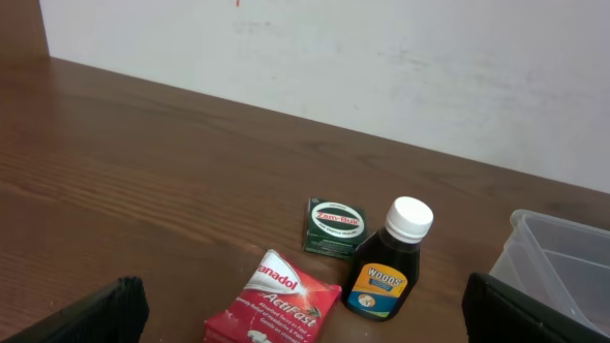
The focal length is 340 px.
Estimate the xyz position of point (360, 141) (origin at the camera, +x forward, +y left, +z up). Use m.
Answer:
(0.588, -0.096, 0.053)

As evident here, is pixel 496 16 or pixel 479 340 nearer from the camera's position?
pixel 479 340

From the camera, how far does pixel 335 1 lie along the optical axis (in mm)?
519

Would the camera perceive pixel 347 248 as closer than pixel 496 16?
Yes

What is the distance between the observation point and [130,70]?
621mm

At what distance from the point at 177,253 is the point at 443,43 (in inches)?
19.17

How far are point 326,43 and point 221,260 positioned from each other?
0.397m

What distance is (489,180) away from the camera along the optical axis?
0.562 m

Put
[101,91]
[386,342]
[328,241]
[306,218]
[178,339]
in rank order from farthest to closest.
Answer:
[101,91] > [306,218] > [328,241] > [386,342] > [178,339]

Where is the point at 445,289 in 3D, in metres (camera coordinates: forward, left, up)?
(0.335, -0.139, -0.118)

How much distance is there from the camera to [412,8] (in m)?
0.511

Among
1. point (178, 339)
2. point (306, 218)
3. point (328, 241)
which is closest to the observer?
point (178, 339)

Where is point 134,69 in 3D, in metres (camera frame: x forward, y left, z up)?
(0.619, 0.319, 0.191)

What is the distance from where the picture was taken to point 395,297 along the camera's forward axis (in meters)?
0.267

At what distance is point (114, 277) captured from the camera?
0.884 feet

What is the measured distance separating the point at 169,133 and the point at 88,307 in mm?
443

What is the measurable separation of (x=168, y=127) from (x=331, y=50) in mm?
288

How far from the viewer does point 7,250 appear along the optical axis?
0.270 m

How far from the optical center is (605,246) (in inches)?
11.21

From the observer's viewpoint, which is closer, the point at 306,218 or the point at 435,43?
the point at 306,218

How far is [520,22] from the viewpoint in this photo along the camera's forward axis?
1.645ft

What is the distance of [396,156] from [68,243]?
1.524 ft

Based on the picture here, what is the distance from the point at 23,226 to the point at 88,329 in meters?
0.305
